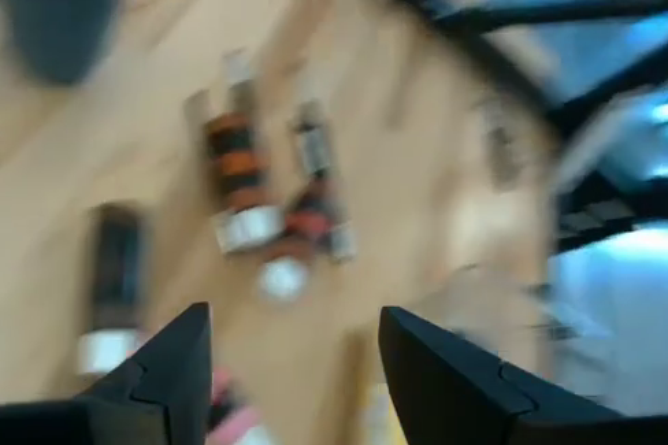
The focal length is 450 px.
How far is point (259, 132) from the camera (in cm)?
38.2
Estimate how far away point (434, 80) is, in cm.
54.3
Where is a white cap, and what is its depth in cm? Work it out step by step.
Pixel: (285, 271)
Edge pixels: (263, 271), (304, 285)
Span in pixels = sqrt((304 - 263)^2 + (285 - 271)^2) = 43 px
Real span ≈ 3.1 cm
Depth = focal length * real span / span in pixels = 450 * 3.1 / 43 = 32.4 cm
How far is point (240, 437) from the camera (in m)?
0.255
